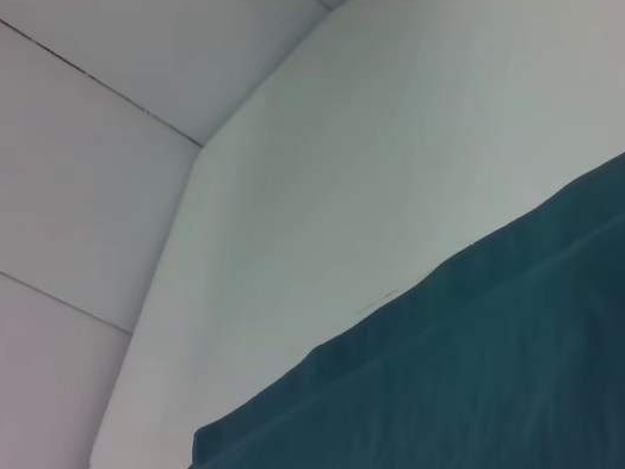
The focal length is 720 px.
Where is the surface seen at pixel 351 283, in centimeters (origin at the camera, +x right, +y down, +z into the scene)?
(3.2, 4.0, 58.6)

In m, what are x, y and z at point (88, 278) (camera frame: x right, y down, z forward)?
(-0.324, 0.064, 1.062)

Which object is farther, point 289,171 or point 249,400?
point 289,171

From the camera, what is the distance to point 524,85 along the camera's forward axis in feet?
1.688

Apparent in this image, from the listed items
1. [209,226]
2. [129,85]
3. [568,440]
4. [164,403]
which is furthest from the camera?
[129,85]

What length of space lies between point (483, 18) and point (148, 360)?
1.924 feet

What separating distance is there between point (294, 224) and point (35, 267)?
0.462 metres

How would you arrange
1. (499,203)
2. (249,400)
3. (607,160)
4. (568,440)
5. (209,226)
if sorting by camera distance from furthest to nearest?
(209,226)
(249,400)
(499,203)
(607,160)
(568,440)

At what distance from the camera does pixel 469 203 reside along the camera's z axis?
0.499 meters

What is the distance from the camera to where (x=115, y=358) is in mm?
1035

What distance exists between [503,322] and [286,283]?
1.024ft

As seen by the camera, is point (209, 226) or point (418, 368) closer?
point (418, 368)

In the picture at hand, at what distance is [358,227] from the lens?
623 millimetres

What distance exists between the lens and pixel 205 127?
1231mm

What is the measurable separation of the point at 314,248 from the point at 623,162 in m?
0.336

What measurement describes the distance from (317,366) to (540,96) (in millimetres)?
259

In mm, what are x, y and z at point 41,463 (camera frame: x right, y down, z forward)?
(-339, 287, 926)

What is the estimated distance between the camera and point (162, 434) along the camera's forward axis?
768mm

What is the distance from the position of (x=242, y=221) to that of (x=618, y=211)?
1.882 ft

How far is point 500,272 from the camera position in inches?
17.19

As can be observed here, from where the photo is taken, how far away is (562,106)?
464 millimetres

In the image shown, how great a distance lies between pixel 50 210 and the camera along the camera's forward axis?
107.0 cm

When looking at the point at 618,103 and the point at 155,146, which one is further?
the point at 155,146
